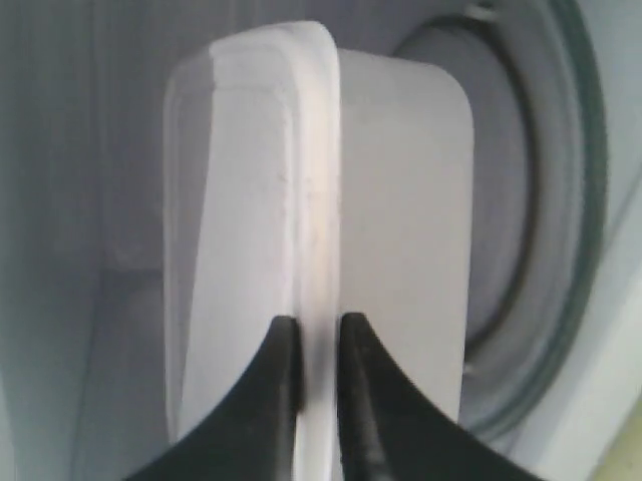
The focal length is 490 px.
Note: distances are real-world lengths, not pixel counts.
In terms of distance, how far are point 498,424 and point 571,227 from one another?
8.7 centimetres

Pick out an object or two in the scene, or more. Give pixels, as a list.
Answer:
- glass turntable [547,252]

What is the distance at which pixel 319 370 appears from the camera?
11.1cm

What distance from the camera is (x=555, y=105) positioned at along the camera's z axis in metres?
0.175

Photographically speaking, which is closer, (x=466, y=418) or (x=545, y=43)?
(x=545, y=43)

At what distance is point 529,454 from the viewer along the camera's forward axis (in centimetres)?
19.7

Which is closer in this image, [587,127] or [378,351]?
[378,351]

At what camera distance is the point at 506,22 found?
0.617ft

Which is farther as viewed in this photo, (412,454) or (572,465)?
(572,465)

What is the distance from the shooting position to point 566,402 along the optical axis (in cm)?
18.2

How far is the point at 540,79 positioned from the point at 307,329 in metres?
0.130

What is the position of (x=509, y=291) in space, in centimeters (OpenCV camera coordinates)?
(7.4, 2.8, 19.5)

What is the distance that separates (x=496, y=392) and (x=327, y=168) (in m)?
0.136

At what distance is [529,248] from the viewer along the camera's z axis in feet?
0.610

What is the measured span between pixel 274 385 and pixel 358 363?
1.7 cm

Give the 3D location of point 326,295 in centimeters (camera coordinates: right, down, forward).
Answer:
(0.2, 1.7, 11.3)

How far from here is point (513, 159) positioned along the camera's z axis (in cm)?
19.2

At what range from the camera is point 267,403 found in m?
0.079
